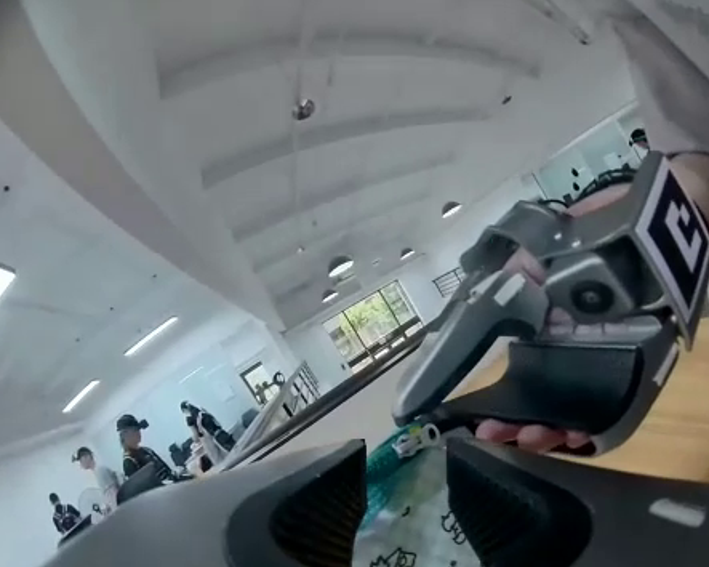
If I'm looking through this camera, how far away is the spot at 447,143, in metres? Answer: 5.061 m
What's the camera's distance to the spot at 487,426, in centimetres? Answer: 10.2 cm
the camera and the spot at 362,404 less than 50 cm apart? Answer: no
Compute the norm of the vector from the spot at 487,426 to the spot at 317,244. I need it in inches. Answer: 262.9 in
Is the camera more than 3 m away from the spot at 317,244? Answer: yes
